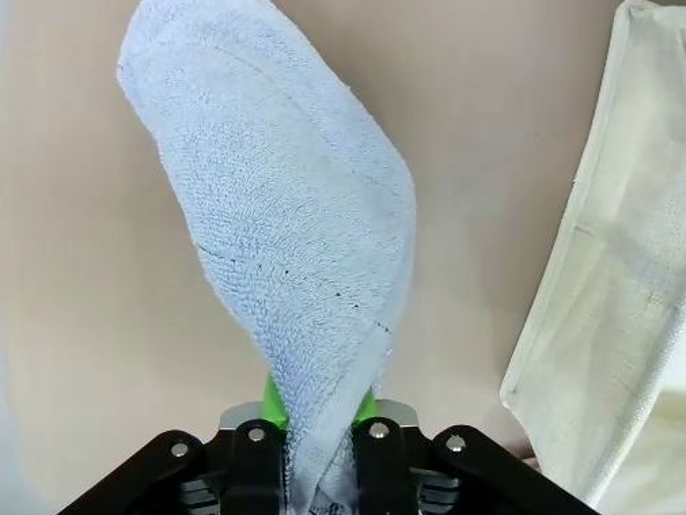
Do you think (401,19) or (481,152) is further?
(481,152)

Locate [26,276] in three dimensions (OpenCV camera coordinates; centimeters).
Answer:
(-22.6, 1.5, 30.3)

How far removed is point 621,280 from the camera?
21.0 centimetres

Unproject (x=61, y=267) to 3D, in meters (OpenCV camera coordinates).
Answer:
(-0.192, 0.007, 0.299)

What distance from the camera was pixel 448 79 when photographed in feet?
0.820

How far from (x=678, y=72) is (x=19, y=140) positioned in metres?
0.379

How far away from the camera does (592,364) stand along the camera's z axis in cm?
22.0

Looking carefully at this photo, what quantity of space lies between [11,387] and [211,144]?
0.339m

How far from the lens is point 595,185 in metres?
0.245

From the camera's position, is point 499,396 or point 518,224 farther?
point 499,396

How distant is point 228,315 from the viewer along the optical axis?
1.007 ft

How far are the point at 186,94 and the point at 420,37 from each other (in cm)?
13.8

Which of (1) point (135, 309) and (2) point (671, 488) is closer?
(2) point (671, 488)

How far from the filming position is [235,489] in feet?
0.292

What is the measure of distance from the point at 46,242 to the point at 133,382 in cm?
11.9

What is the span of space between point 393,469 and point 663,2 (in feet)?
0.974

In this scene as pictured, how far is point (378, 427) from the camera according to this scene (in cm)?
11.1

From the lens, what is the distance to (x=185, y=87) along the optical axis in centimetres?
16.7

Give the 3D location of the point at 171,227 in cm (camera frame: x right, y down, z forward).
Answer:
(-10.4, -1.8, 28.6)

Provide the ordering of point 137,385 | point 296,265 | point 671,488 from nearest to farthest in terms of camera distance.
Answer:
1. point 296,265
2. point 671,488
3. point 137,385

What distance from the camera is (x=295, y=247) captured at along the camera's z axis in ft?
0.466

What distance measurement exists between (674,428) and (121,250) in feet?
1.358

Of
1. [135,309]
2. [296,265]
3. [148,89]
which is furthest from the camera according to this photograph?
[135,309]
